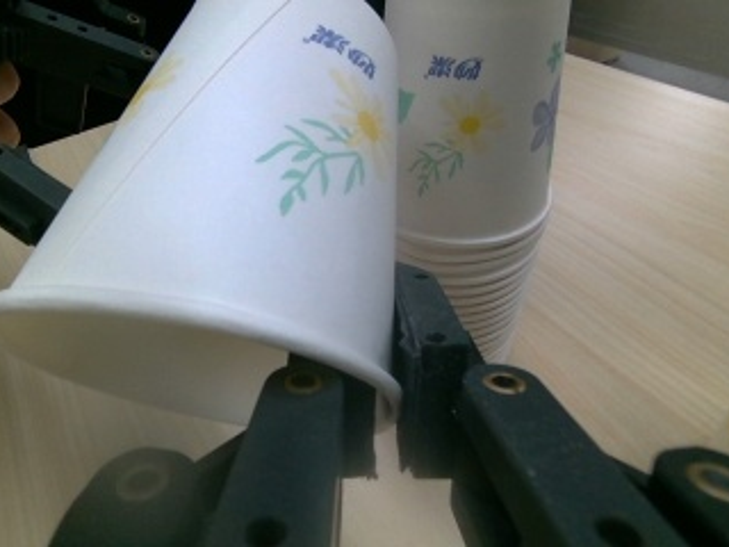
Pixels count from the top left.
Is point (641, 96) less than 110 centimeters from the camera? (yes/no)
yes
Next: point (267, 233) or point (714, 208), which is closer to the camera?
Point (267, 233) is the nearer one.
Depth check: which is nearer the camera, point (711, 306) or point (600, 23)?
Point (711, 306), I think.
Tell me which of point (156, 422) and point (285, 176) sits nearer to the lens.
Point (285, 176), it seems.
